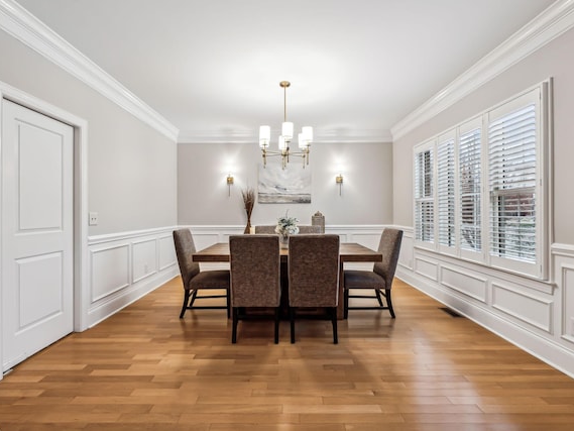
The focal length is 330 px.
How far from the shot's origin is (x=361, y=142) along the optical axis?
5.81 meters

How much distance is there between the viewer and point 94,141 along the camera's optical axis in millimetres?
3399

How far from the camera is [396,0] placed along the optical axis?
217 centimetres

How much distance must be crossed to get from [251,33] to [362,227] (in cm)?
396

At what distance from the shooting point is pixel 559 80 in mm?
2271

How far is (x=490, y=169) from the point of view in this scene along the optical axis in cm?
298

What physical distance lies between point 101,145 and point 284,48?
2146 mm

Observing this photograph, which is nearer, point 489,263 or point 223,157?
point 489,263

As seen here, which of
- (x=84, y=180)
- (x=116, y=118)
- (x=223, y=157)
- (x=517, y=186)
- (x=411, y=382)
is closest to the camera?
(x=411, y=382)

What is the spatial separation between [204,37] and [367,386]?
2862mm

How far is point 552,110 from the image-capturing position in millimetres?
2318

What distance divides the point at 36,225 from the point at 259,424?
7.54 feet

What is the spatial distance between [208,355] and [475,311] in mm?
2625

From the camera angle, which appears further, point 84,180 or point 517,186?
point 84,180

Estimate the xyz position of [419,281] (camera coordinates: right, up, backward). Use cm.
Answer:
(191, -94, -468)

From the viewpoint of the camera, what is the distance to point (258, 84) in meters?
3.65

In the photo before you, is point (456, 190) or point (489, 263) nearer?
point (489, 263)

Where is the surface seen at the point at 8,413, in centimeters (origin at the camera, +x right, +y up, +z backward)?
(-157, -112, -193)

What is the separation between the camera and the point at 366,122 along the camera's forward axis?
522 centimetres

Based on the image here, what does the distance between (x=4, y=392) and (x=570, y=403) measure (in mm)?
3454

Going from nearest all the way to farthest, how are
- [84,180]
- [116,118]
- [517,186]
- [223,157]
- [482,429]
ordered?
[482,429]
[517,186]
[84,180]
[116,118]
[223,157]

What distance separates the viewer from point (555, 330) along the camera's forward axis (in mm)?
2321

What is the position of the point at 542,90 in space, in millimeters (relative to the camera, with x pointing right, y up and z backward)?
(1887, 924, -2363)
